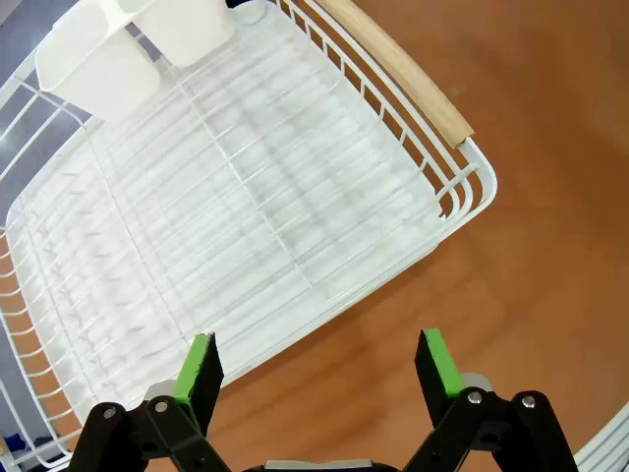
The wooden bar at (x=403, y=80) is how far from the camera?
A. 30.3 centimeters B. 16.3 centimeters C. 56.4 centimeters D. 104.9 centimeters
B
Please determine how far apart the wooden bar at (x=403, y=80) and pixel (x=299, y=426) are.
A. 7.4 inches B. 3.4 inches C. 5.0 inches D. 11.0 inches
D
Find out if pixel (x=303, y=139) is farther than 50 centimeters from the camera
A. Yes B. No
B
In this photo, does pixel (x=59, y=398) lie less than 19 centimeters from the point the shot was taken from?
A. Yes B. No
B
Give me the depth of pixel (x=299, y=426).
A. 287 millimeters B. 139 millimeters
A
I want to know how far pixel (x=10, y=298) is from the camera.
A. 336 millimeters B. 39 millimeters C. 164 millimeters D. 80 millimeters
A
